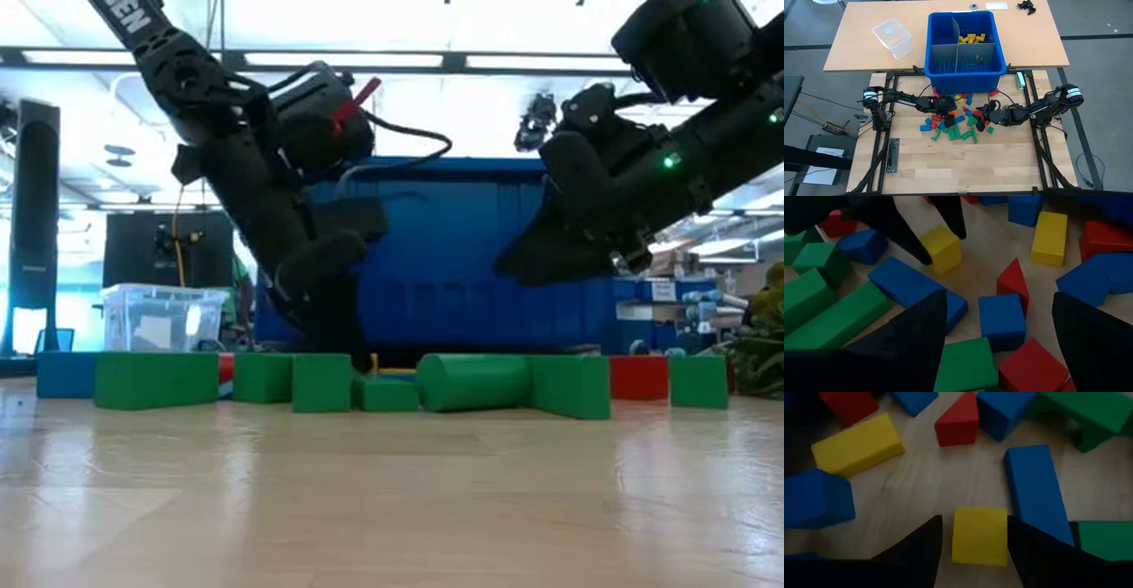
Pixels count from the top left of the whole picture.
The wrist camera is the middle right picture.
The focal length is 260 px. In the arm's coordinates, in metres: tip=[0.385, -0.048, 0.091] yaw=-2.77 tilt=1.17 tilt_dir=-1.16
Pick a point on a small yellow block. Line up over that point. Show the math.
Small yellow block: pixel (941, 249)
Spot straight below the gripper: (1002, 366)
Offset right in the picture ~ -0.045 m
Offset up in the picture ~ 0.102 m
Picture right, in the arm's axes = (cos(yaw), sin(yaw)) = (cos(-2.77), sin(-2.77)) = (-0.932, -0.363)
Picture up, in the arm's axes = (-sin(yaw), cos(yaw)) = (0.363, -0.932)
Move = offset right * picture right + offset up * picture up = -0.045 * (-0.932, -0.363) + 0.102 * (0.363, -0.932) = (0.079, -0.079) m
Goal = tip + move = (0.385, -0.048) + (0.079, -0.079) = (0.464, -0.127) m
Length of the move = sqrt(0.079**2 + (-0.079)**2) = 0.112 m
Lined up before the move (within 0.02 m)? 0.112 >= 0.02, so no
